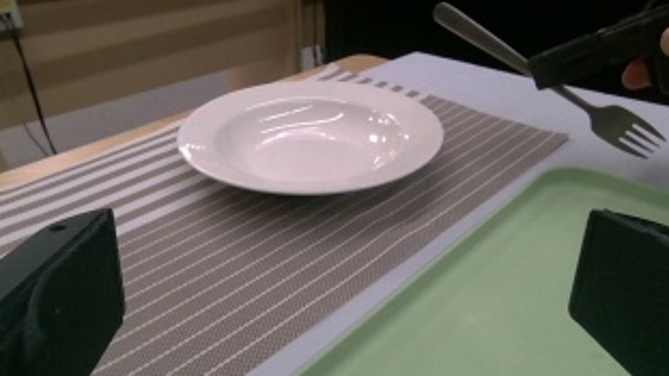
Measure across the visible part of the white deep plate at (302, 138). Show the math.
True size ≈ 20.3 cm
Opposite edges: (179, 138), (442, 138)
Size in the image = 442 - 179 = 263 px
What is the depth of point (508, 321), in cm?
24.6
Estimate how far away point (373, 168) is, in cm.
36.7
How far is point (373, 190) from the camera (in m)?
0.362
